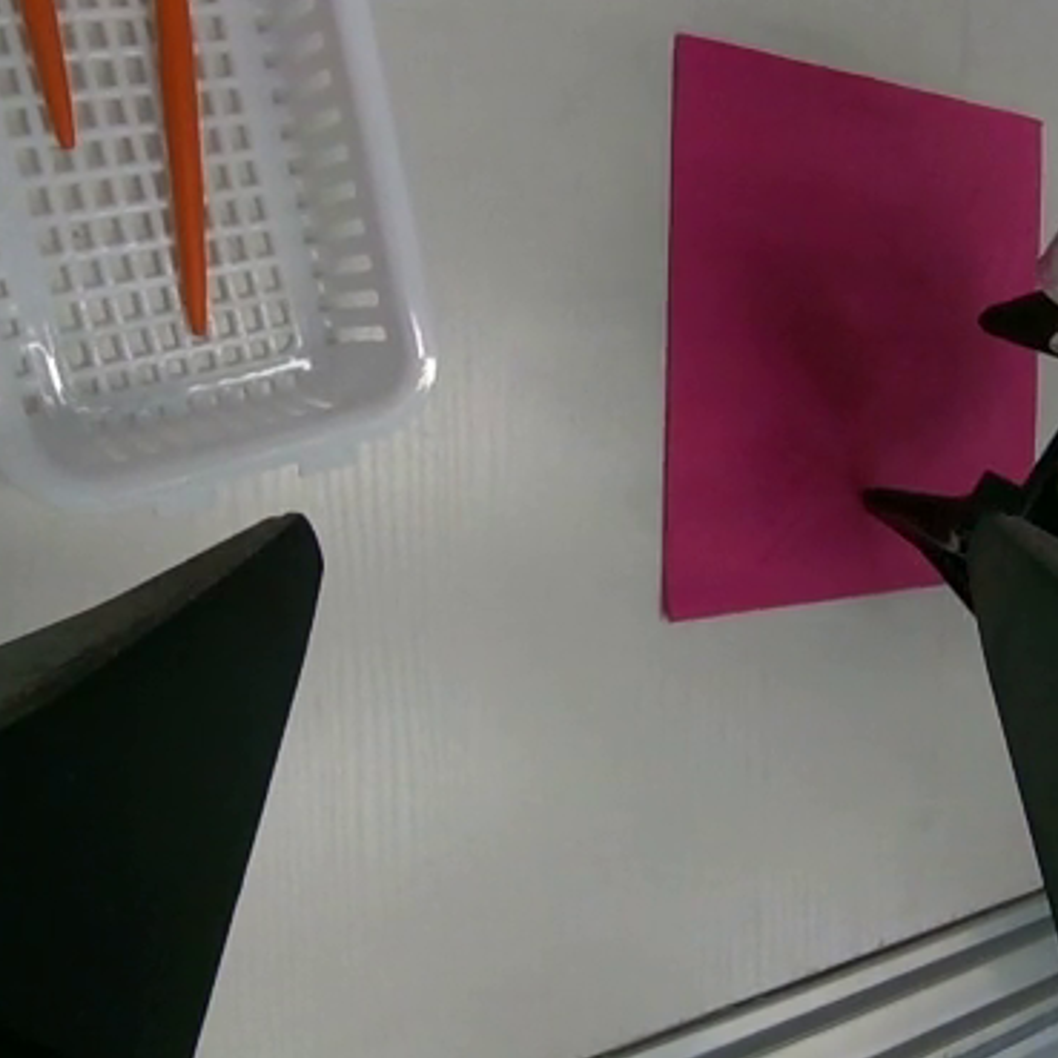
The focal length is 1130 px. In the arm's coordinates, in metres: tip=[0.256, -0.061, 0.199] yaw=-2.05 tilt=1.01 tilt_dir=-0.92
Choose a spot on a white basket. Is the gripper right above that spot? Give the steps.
White basket: pixel (107, 405)
Where the gripper would land: (297, 475)
Offset right in the image ~ -0.037 m
Offset up in the image ~ 0.018 m
Image right, in the arm's axes = (cos(yaw), sin(yaw)) = (cos(-2.05), sin(-2.05)) = (-0.461, -0.887)
Image up, in the arm's axes = (-sin(yaw), cos(yaw)) = (0.887, -0.461)
Move = offset right * image right + offset up * image up = -0.037 * (-0.461, -0.887) + 0.018 * (0.887, -0.461) = (0.033, 0.025) m
Target = tip + move = (0.256, -0.061) + (0.033, 0.025) = (0.289, -0.036) m
Length of the move = sqrt(0.033**2 + 0.025**2) = 0.041 m
Lined up (within 0.02 m)? 0.041 >= 0.02, so no
